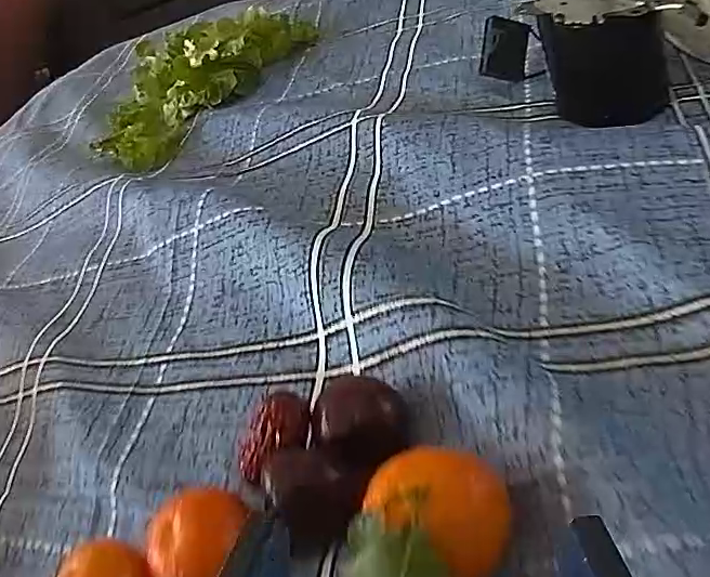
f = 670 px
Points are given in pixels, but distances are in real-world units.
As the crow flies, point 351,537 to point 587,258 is 5.0 in.
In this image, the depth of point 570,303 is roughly 8.3 in.
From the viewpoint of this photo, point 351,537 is 5.7 in away.
